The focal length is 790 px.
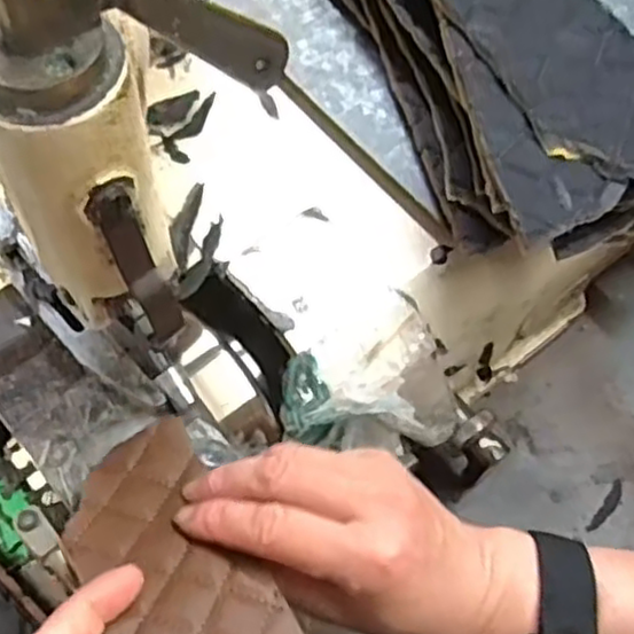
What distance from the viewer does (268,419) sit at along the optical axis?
14.67 inches

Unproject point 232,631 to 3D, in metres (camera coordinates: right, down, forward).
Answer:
(-0.031, 0.114, 0.274)

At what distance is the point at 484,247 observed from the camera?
38.5 cm

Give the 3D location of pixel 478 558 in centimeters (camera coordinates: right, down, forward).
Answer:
(6.5, 9.9, 31.6)

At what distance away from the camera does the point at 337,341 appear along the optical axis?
1.257ft

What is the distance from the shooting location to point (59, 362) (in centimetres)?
36.8

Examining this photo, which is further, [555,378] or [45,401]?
[555,378]

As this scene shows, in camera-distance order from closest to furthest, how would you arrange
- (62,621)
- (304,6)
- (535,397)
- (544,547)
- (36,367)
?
(62,621)
(544,547)
(36,367)
(304,6)
(535,397)

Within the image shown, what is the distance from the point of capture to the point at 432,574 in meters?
0.288

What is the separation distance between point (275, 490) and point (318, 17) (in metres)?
0.286

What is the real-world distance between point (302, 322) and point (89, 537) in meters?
0.143

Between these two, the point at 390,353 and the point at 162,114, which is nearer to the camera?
the point at 390,353

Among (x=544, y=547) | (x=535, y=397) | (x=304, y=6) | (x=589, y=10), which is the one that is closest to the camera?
(x=544, y=547)

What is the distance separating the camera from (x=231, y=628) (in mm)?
274

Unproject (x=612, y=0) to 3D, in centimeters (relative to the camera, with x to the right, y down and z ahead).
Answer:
(16.4, -17.3, 49.0)

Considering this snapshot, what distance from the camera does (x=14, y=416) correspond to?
0.355 m

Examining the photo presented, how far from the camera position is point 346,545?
276 millimetres

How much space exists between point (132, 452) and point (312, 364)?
95 mm

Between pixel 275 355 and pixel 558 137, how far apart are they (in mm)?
160

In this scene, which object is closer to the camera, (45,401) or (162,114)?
(45,401)

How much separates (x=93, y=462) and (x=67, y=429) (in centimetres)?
2.0

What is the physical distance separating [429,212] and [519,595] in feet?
0.618

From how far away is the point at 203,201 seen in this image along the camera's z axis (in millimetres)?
410
